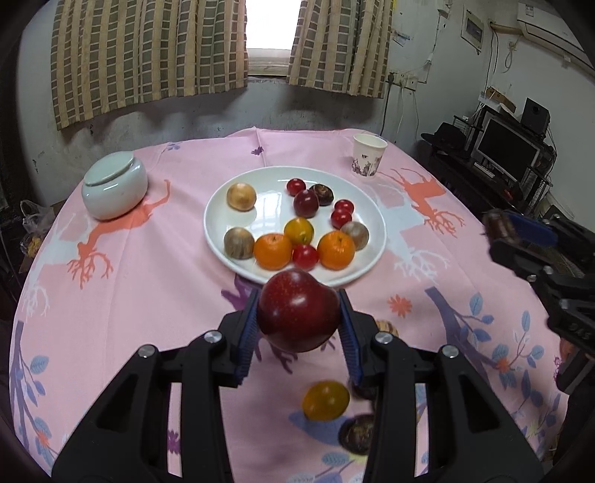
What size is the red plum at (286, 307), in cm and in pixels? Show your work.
True span: about 3.8 cm
Edge pixels: (261, 290), (331, 336)
Span in pixels = sqrt((331 - 261)^2 + (336 - 290)^2) = 84 px
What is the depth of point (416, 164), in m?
0.540
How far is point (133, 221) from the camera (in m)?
0.302
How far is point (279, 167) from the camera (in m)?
0.397
